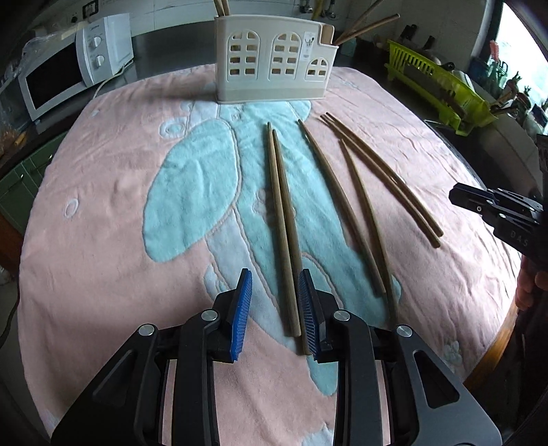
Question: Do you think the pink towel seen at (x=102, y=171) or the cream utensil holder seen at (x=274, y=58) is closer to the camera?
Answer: The pink towel

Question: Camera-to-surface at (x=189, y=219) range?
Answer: ~17.1 cm

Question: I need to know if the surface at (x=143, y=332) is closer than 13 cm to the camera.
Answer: Yes

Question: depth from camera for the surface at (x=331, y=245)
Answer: ~17.5 cm

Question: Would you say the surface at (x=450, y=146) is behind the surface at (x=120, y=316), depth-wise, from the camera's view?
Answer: Yes

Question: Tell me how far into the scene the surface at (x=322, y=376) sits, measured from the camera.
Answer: ~11.8 cm

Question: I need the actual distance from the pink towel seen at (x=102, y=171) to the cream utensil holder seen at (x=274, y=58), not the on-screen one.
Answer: ~27.6 cm

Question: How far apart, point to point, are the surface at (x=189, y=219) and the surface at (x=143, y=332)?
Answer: ~12.0 cm

